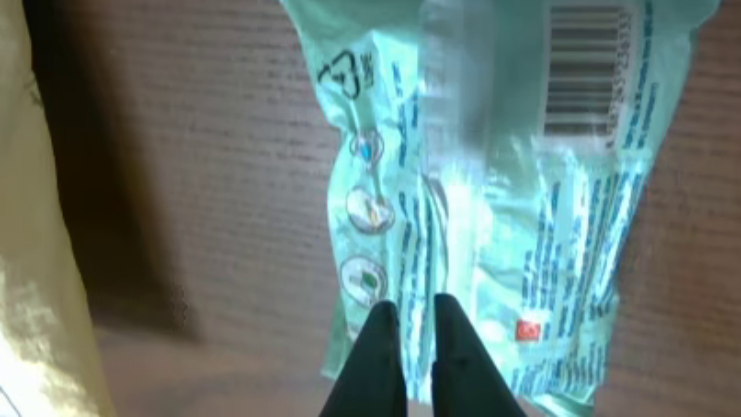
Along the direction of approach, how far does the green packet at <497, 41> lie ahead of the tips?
The remaining forward travel before the fingers are even with the green packet at <497, 41> is 2.9 cm.
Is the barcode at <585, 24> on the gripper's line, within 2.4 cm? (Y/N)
N
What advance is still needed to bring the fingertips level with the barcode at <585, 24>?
Along where the gripper points, the separation between its tips and the barcode at <585, 24> is 2.8 cm.
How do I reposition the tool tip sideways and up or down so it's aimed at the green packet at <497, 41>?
The alignment correction needed for the green packet at <497, 41> in the end effector's frame is 1.7 cm right and 4.2 cm up.
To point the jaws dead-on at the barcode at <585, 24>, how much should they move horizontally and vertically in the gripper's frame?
The alignment correction needed for the barcode at <585, 24> in the gripper's own frame is 3.2 cm right and 4.6 cm up.
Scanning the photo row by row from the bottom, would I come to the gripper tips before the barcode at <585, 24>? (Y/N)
Y.
